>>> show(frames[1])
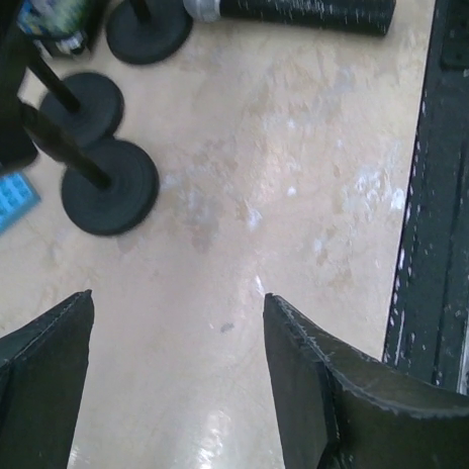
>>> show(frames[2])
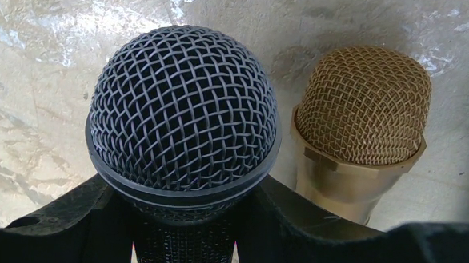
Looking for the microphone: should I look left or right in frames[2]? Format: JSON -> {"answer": "right"}
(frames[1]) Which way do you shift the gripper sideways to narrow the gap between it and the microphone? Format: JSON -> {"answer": "right"}
